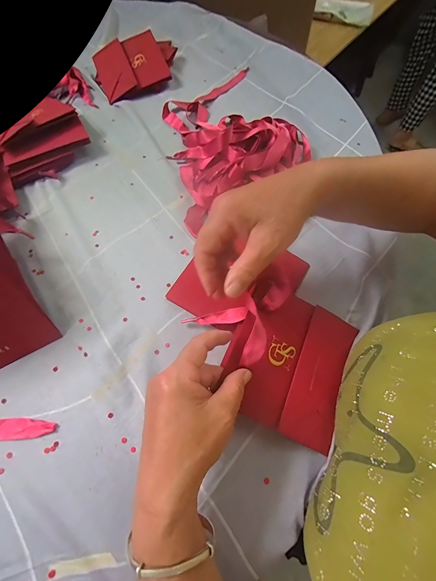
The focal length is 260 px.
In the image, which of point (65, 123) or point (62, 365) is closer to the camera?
point (62, 365)

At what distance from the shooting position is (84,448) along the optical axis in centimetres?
26.4

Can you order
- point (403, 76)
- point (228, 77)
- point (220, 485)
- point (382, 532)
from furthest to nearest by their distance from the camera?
1. point (403, 76)
2. point (228, 77)
3. point (220, 485)
4. point (382, 532)

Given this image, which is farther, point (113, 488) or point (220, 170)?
point (220, 170)

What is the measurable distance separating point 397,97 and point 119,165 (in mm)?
2135

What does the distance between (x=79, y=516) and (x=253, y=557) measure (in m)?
0.162

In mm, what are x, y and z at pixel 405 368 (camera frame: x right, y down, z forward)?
(149, 62, 203)

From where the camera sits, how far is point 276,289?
27.7cm

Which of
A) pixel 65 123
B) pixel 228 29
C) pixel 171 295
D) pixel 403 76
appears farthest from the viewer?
pixel 403 76

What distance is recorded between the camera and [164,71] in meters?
0.538

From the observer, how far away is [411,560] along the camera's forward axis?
16.0 centimetres

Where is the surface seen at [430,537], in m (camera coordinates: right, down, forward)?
(0.131, 0.152, 0.158)

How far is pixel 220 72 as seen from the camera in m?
0.567

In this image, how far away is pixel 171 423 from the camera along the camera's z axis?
0.178 metres

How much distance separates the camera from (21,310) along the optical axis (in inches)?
11.28

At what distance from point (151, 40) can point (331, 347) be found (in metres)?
0.726

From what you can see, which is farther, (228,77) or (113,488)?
(228,77)

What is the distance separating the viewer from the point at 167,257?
362 mm

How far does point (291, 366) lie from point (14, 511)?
30.2cm

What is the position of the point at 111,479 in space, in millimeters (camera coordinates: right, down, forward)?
(-106, 187, 254)

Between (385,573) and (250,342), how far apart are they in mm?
174

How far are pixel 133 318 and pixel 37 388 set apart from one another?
12.9 centimetres

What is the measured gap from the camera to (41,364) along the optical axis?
30.4 centimetres
